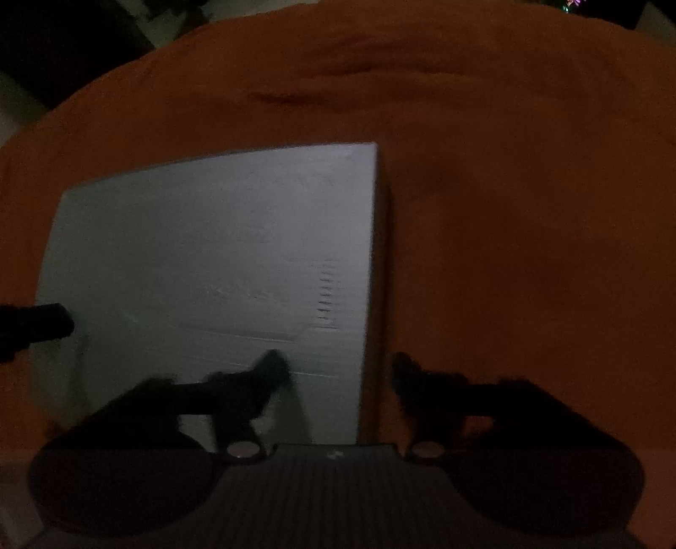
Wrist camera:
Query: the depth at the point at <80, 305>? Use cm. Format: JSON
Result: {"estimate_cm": 14.8}
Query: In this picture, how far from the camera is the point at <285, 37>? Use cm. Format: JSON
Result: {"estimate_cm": 22.3}
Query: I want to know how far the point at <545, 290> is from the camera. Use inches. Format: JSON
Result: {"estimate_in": 5.5}
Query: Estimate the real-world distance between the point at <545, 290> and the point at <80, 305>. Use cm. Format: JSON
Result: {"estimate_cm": 27.5}
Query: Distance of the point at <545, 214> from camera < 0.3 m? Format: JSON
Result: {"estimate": true}
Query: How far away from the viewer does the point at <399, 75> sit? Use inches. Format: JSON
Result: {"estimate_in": 7.3}
